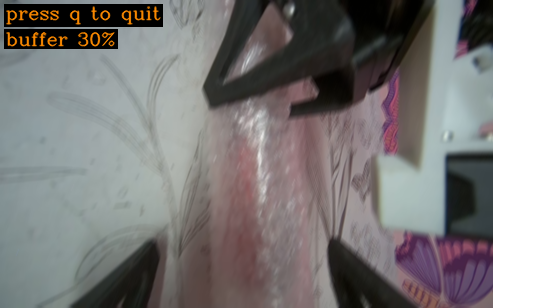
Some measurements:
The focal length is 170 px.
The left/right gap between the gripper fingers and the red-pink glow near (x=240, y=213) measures 0.002 meters left.
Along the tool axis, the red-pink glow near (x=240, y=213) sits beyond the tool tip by 0.013 meters.
